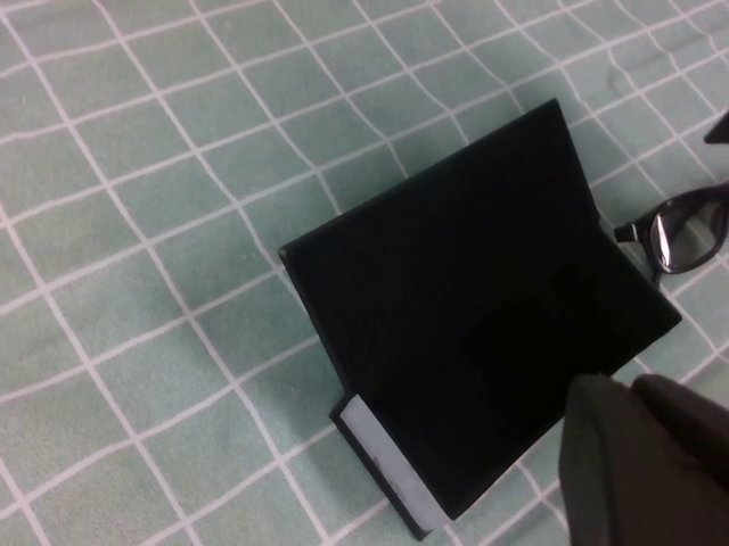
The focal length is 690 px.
1. Has the surface at [622, 501] got more than 5 inches of space between it and the camera? Return JSON.
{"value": false}
2. Checking: how far is the surface at [189, 381] from the surface at [656, 174], in inches? Return JSON.
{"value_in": 12}
3. Camera-to-surface at [656, 174] range, in inches? Return JSON.
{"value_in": 17}
4. Given the surface at [189, 381] and the surface at [442, 113], return the one closer to the camera. Return JSON.
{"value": "surface at [189, 381]"}
5. Camera distance of the surface at [236, 206], in inches? Return JSON.
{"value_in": 14}
6. please estimate depth for the surface at [63, 479]
(Unit: inches) Return JSON.
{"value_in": 11}
7. From the surface at [622, 501], how far is the surface at [236, 206], in inches? Return JSON.
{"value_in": 12}
